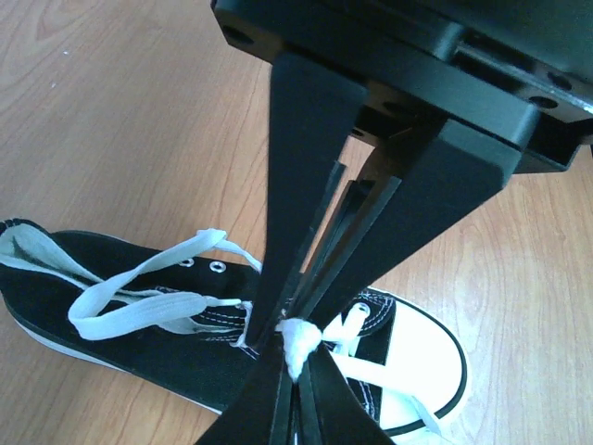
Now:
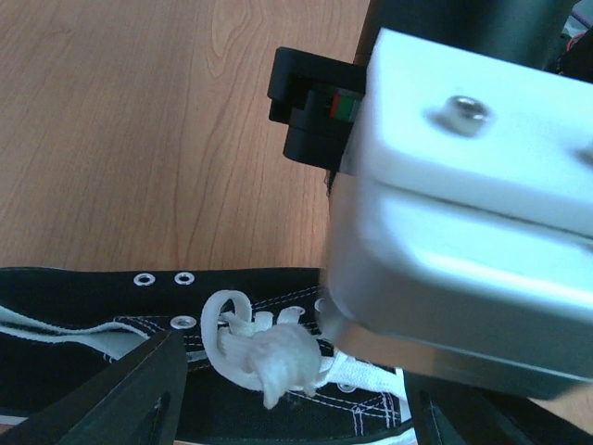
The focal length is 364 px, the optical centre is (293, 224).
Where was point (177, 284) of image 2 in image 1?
[210, 270]
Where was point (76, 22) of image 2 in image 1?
[167, 20]
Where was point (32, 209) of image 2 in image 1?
[106, 182]
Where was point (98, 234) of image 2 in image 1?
[155, 212]
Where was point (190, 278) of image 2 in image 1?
[222, 267]
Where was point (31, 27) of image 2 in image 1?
[131, 21]
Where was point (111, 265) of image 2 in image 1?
[161, 241]
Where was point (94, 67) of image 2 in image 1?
[175, 63]
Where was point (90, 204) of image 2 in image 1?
[152, 186]
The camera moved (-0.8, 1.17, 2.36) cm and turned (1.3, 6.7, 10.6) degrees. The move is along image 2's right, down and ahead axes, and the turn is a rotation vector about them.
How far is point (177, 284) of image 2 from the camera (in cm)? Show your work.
In image 1: (210, 270)
Lens distortion: small
Corrected for the turn = (210, 270) rotated by (-1.3, -6.7, -10.6) degrees = (175, 299)
Shift in y = 299 - 284 = 15 px
Pixels from centre = 299 - 224 = 75 px
Depth = (focal length * move down - pixels from centre * move ahead) / shift = (364 * 1.17 - 75 * 2.36) / 15 = (425.88 - 177) / 15 = 248.88 / 15 = 16.6 cm
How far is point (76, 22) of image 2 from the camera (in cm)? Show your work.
In image 1: (167, 20)
Lens distortion: small
Corrected for the turn = (167, 20) rotated by (-1.3, -6.7, -10.6) degrees = (82, 51)
Shift in y = 51 - 22 = 29 px
Pixels from centre = 51 - 224 = -173 px
Depth = (focal length * move down - pixels from centre * move ahead) / shift = (364 * 1.17 - (-173) * 2.36) / 29 = (425.88 - (-408.28)) / 29 = 834.16 / 29 = 28.8 cm
